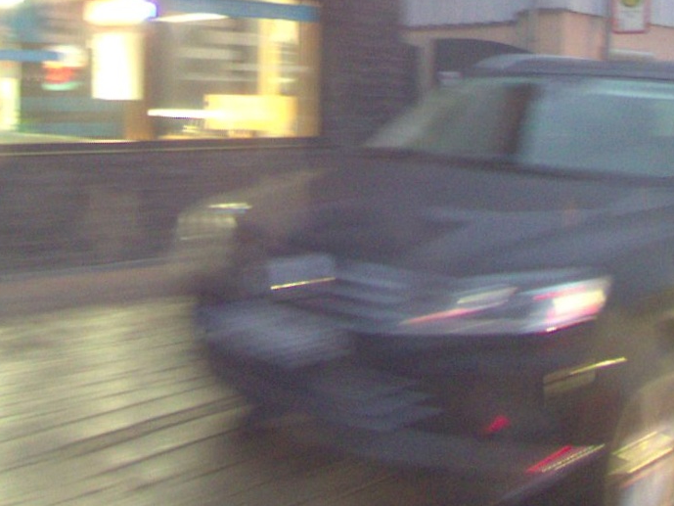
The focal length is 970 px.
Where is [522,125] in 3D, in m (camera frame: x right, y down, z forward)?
(1.05, -0.72, 5.86)

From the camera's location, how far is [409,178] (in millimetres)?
3768

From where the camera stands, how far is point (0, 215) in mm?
7107

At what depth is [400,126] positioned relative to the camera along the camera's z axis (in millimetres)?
5083

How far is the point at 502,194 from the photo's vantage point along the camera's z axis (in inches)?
159

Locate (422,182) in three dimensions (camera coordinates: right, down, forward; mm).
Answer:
(311, -262, 3830)

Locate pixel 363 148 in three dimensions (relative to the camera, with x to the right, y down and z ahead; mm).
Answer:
(124, -497, 4878)

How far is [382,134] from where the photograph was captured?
16.7 ft

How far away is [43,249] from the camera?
7.40 m

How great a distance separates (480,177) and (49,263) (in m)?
4.54

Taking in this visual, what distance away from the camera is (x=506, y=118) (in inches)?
229

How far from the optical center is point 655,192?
3.92 metres

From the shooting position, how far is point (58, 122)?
24.7ft
